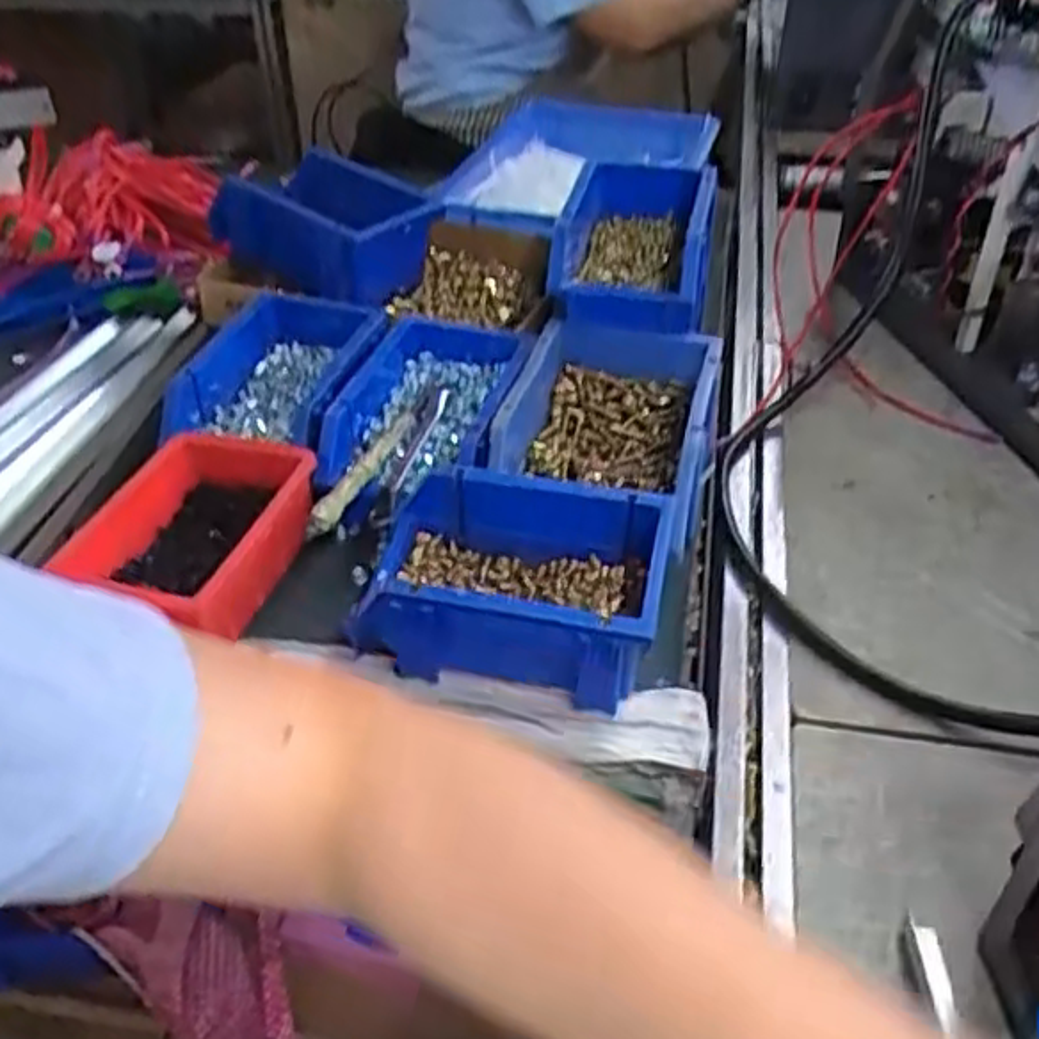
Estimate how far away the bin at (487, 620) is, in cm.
56.0
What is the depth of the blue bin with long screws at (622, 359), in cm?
65.4
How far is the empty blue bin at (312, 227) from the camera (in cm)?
80.9
